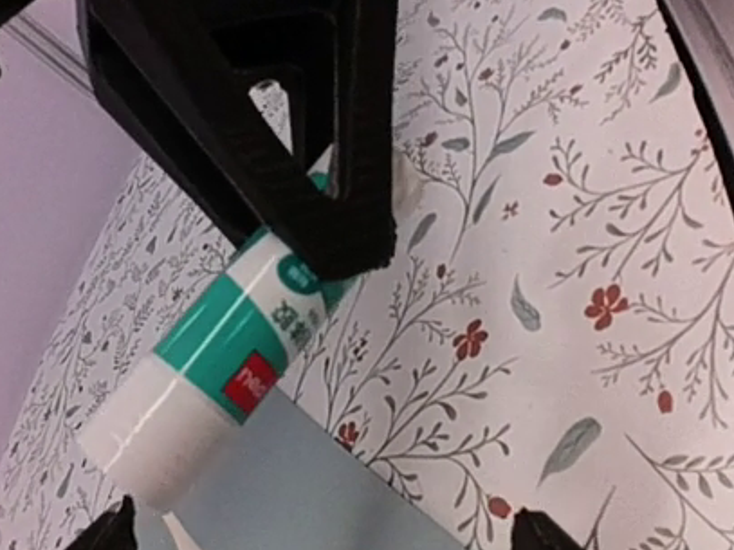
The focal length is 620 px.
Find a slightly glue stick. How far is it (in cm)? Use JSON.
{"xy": [192, 394], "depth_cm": 10.4}
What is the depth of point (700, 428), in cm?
16.5
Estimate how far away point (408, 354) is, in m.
0.28
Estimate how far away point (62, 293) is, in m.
0.76
